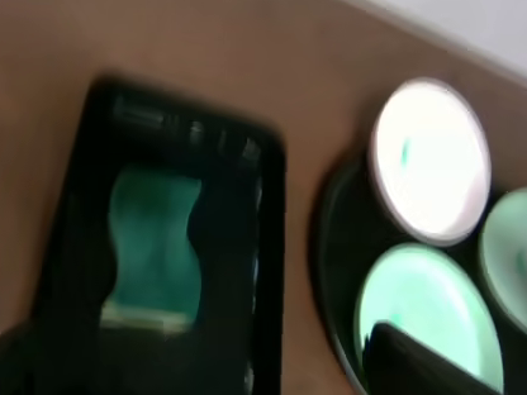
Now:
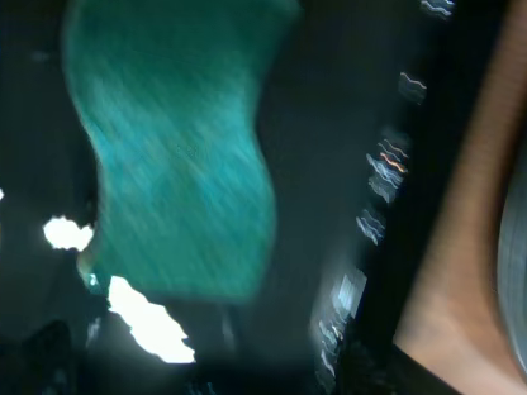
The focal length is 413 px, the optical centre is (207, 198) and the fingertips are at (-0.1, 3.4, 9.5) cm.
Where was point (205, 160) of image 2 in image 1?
[169, 246]
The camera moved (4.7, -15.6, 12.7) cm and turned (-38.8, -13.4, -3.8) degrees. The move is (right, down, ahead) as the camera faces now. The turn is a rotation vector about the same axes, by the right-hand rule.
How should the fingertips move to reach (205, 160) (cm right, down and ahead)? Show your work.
Match in image 1: (169, 246)
Lens distortion: small
Without the rotation = (169, 246) rotated by (38.8, 13.4, 3.8) degrees = (279, -63)
Parallax in y = -63 - 160 = -223 px
Pixels from centre = -63 - 198 = -261 px
Depth = (focal length * move down - pixels from centre * move ahead) / parallax = (413 * (-15.6) - (-261) * 12.7) / (-223) = (-6442.8 - (-3314.7)) / (-223) = -3128.1 / (-223) = 14.0 cm
Right of the camera = (x - centre x) * depth / focal length = (205 - 207) * 14.0 / 413 = -0.1 cm
Down from the camera = (y - centre y) * depth / focal length = (160 - 198) * 14.0 / 413 = -1.3 cm
From the fingertips = (right, down, depth) - fingertips = (-0.1, -1.3, 14.0) - (-0.1, 3.4, 9.5) = (0.0, -4.7, 4.5) cm
Between the fingers? no
